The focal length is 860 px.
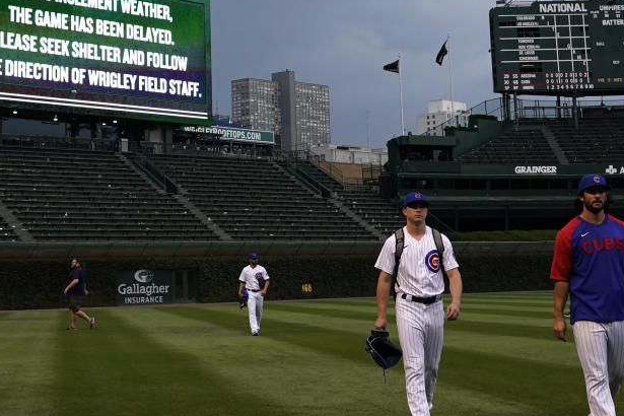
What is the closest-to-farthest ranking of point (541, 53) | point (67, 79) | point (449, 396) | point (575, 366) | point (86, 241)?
point (449, 396) < point (575, 366) < point (86, 241) < point (67, 79) < point (541, 53)

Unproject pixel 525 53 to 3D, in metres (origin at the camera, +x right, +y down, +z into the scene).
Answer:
(15.94, -11.58, 64.23)

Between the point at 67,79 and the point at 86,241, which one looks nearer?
the point at 86,241

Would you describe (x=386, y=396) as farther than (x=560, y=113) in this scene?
No

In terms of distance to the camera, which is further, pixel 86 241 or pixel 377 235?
pixel 377 235

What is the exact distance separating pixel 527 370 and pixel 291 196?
136 feet

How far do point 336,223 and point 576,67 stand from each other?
25568mm

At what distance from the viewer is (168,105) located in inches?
1985

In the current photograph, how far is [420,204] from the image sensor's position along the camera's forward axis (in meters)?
8.00

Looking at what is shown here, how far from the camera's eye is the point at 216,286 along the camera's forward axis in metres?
41.5

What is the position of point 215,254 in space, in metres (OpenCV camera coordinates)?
(-4.69, 2.24, 41.94)

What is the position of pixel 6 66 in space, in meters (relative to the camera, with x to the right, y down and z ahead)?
(-16.21, -7.51, 45.22)

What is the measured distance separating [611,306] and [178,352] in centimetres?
1021

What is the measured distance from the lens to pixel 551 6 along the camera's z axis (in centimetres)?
6461

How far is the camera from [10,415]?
917cm

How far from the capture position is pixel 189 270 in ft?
136

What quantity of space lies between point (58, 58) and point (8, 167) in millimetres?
6557

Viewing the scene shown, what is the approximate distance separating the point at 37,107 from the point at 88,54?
4.14 m

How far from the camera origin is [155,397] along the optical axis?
10413 millimetres

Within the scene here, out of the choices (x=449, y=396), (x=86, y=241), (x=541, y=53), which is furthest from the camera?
(x=541, y=53)

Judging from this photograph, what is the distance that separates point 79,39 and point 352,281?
792 inches

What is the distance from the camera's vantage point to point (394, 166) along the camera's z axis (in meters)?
60.9

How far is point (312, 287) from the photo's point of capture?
43417 mm
